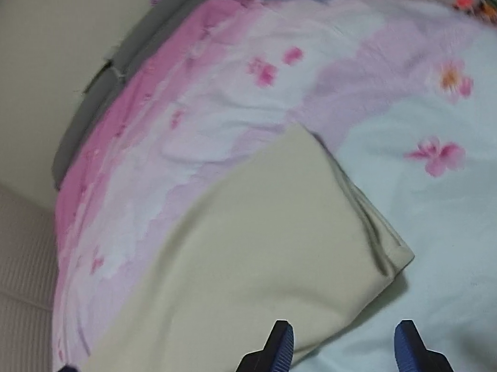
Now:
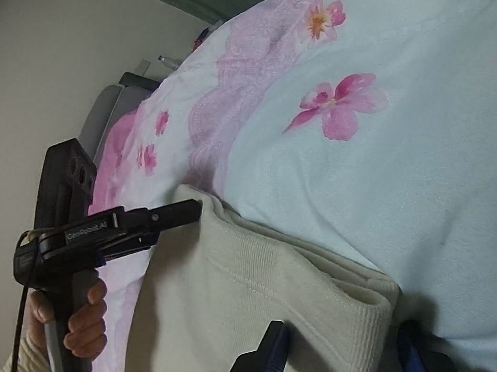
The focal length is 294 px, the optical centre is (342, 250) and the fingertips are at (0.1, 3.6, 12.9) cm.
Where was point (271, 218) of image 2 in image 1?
[373, 201]
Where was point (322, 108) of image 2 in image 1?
[430, 156]
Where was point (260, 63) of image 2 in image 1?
[393, 67]
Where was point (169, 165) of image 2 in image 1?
[283, 91]
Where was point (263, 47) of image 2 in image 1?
[402, 58]
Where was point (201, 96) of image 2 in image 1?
[337, 60]
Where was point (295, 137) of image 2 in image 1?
[408, 163]
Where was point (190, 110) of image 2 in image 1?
[323, 65]
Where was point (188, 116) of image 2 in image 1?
[319, 68]
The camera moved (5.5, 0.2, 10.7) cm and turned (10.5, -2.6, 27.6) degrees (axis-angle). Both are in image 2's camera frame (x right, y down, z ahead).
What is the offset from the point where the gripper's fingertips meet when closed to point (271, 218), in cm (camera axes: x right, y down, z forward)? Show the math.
Match in image 1: (373, 201)
Lens distortion: small
With the camera's turn undone = (373, 201) rotated by (-10.5, 2.6, -27.6) degrees = (372, 241)
Disparity in x = 372 − 271 = 101 px
Pixels from centre = 372 − 342 = 30 px
Depth = (focal length × move right − pixels from centre × move ahead) ÷ disparity = (294 × 5.5 − 30 × 10.7) ÷ 101 = (1617 − 321) ÷ 101 = 1296 ÷ 101 = 12.8 cm
Right of the camera = (x − centre x) × depth ÷ focal length = (271 − 342) × 12.8 ÷ 294 = -3.1 cm
Down from the camera = (y − centre y) × depth ÷ focal length = (218 − 250) × 12.8 ÷ 294 = -1.4 cm
From the fingertips = (right, down, depth) − fingertips = (-3.1, -1.4, 12.8) − (0.1, 3.6, 12.9) = (-3.2, -5.0, -0.1) cm
Between the fingers? no
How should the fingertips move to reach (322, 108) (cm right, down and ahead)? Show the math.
Match in image 1: (430, 156)
Lens distortion: significant, but it mostly cancels in the depth
With the camera's turn undone = (430, 156) rotated by (-10.5, 2.6, -27.6) degrees = (400, 179)
Disparity in x = 400 − 322 = 78 px
Pixels from centre = 400 − 342 = 58 px
Depth = (focal length × move right − pixels from centre × move ahead) ÷ disparity = (294 × 5.5 − 58 × 10.7) ÷ 78 = (1617 − 620.6) ÷ 78 = 996.4 ÷ 78 = 12.8 cm
Right of the camera ≈ -1.0 cm
Down from the camera ≈ -6.8 cm
From the fingertips = (right, down, depth) − fingertips = (-1.0, -6.8, 12.8) − (0.1, 3.6, 12.9) = (-1.1, -10.4, -0.1) cm
Between the fingers? no
